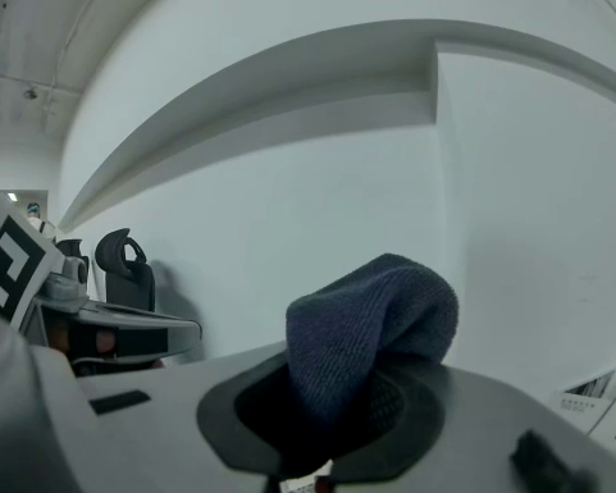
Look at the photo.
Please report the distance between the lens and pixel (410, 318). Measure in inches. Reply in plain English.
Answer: Pixel (410, 318) sits 2.9 in from the camera.
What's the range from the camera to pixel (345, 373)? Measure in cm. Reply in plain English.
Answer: Pixel (345, 373) lies at roughly 6.5 cm from the camera.
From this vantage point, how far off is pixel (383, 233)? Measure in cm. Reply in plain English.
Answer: Pixel (383, 233) sits 40.8 cm from the camera.
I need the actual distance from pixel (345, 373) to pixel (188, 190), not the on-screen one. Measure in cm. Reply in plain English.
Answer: The distance from pixel (345, 373) to pixel (188, 190) is 75.1 cm.
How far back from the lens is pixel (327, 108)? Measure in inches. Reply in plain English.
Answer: Pixel (327, 108) appears at a camera distance of 16.5 in.
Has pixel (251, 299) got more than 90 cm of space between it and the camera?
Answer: No
